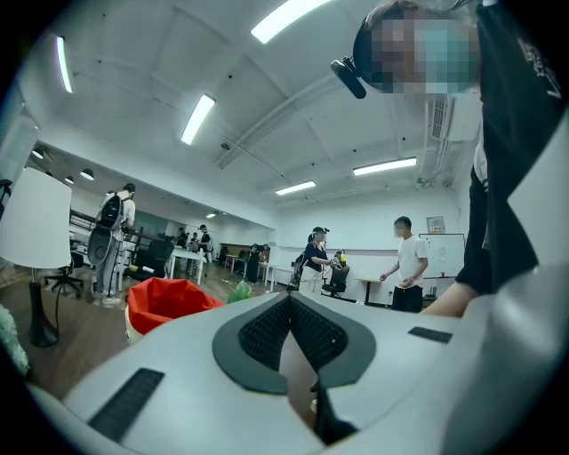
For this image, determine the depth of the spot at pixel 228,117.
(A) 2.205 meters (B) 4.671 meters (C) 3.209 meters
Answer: (A) 2.205 meters
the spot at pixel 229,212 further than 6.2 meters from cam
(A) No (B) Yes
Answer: (A) No
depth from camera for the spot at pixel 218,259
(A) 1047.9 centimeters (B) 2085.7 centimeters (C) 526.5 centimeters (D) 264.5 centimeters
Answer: (C) 526.5 centimeters
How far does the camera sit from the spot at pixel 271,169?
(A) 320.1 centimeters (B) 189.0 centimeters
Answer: (A) 320.1 centimeters
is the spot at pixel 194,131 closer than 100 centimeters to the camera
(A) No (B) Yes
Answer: (A) No
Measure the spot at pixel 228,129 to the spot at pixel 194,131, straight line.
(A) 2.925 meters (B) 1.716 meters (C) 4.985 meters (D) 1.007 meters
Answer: (D) 1.007 meters
